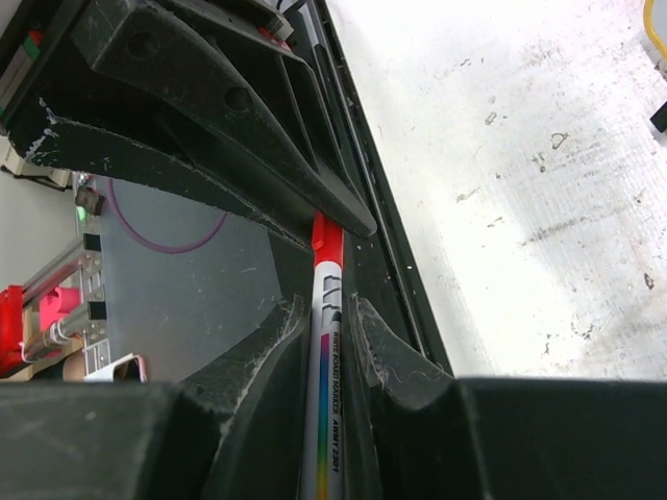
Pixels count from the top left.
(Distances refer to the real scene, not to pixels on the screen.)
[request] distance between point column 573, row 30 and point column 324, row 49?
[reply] Around 25.1 cm, point to point.
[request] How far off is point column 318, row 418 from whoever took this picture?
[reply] About 11.0 cm from the camera.
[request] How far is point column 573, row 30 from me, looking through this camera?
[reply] Estimated at 34.8 cm.
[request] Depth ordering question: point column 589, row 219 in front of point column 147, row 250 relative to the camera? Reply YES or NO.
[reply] YES
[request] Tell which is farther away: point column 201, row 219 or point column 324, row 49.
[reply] The more distant is point column 201, row 219.
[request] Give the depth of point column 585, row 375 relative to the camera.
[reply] That's 31.7 cm.
